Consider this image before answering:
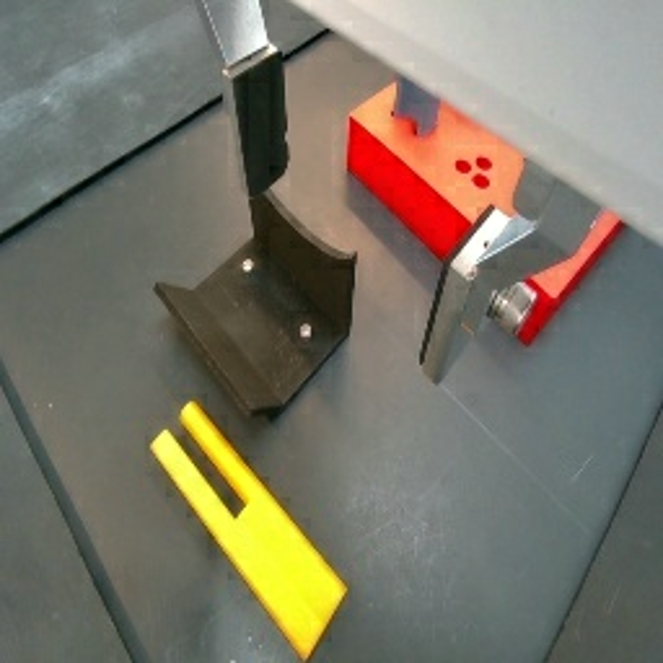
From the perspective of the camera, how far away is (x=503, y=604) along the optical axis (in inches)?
10.09

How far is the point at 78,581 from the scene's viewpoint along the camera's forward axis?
247 millimetres

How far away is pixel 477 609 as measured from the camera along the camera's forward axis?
25.5 centimetres

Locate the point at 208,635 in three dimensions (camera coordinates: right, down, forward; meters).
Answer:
(-0.071, 0.141, 0.248)

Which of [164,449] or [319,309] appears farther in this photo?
[319,309]

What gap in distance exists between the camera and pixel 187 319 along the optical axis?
0.307m

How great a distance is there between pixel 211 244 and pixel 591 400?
34.5cm

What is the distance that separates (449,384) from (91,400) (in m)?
0.284

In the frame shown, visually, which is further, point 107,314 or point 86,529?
point 107,314

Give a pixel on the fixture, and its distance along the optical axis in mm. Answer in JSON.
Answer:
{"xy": [262, 312], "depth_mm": 345}

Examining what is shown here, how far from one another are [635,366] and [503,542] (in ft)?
0.569

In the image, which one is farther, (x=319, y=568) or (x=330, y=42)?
(x=330, y=42)

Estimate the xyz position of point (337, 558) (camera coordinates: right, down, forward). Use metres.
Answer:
(0.009, 0.113, 0.268)

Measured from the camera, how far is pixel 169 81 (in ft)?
1.487

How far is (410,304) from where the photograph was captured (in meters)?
0.359

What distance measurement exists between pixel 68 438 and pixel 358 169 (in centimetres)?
32.0

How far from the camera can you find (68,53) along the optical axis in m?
0.405

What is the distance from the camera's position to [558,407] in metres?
0.316
